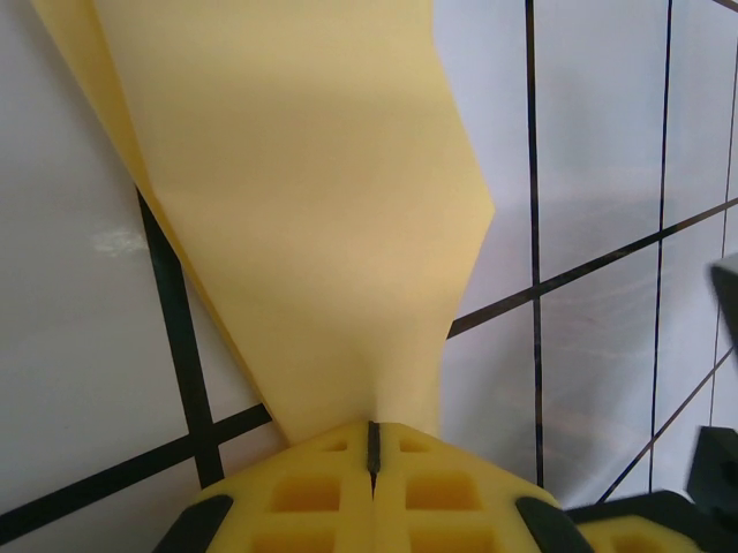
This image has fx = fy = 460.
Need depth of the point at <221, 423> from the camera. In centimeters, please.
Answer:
7.6 cm
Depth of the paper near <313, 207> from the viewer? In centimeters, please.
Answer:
7.9 cm
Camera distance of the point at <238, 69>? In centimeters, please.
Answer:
6.9 cm
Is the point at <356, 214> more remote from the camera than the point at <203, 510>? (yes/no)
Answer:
yes
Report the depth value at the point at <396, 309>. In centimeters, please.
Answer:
9.5 cm
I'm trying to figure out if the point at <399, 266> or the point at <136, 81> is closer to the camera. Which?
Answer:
the point at <136, 81>
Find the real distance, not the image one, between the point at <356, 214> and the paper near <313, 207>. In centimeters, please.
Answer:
1.0 cm
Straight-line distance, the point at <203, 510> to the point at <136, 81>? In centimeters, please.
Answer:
5.9 cm
